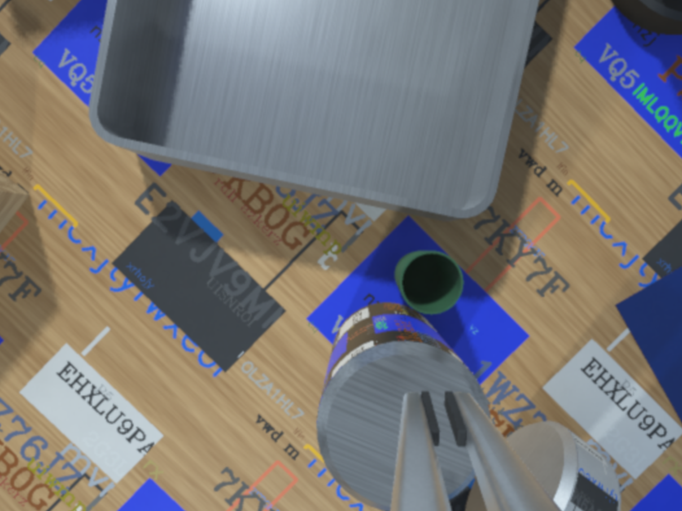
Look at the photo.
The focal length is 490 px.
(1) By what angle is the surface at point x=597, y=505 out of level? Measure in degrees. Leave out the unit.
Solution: 35
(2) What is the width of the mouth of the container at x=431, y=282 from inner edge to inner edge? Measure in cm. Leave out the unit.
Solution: 2.9
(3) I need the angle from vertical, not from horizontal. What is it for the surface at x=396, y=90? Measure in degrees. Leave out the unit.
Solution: 90
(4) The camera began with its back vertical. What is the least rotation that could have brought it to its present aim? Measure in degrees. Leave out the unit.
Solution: 87
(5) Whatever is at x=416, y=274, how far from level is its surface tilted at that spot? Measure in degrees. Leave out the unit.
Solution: 0
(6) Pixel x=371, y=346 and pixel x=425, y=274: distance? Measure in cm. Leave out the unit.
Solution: 11.9
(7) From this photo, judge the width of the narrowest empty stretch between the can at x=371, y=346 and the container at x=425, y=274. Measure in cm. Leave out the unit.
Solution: 0.4
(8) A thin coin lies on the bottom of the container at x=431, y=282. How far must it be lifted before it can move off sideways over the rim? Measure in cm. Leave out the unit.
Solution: 5.1
